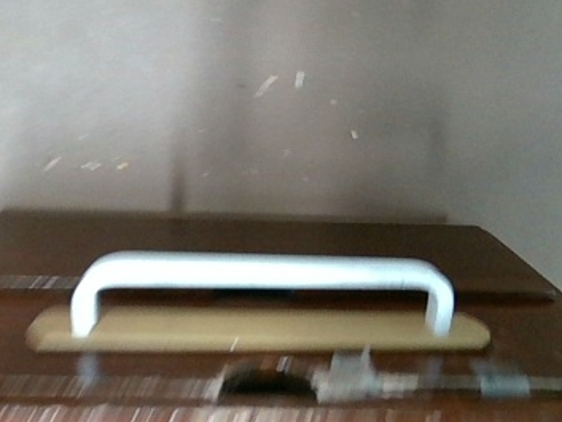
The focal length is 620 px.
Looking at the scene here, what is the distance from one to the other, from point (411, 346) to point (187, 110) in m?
0.20

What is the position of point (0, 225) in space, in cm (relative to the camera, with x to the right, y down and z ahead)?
(-17.3, 0.8, 36.6)

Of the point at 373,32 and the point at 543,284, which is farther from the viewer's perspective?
the point at 373,32

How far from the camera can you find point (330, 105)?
1.299 feet

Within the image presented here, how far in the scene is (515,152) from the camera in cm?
42.2

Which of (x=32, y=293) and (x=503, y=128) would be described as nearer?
(x=32, y=293)

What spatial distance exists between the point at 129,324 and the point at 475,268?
19.3cm

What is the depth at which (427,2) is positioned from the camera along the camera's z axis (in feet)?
1.26

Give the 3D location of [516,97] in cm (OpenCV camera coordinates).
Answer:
(14.7, -7.0, 41.1)

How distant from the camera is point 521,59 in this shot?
0.40 meters

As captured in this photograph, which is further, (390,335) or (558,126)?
(558,126)

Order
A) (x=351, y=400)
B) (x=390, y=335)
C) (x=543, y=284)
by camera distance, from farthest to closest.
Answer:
(x=543, y=284), (x=390, y=335), (x=351, y=400)

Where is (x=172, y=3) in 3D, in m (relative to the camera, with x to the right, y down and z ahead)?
(-0.063, -0.119, 0.363)

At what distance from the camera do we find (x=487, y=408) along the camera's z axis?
0.23 metres

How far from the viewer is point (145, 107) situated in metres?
0.38

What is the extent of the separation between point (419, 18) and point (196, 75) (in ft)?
0.45

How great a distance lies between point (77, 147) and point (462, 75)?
0.24m

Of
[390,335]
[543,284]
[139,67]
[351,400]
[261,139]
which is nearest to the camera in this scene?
[351,400]

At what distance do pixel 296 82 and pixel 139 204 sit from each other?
0.13 m

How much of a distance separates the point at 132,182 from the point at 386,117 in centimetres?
16.6

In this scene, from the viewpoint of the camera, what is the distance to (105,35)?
0.36 m

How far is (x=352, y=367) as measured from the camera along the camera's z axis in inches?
9.59

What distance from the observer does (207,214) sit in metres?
0.41
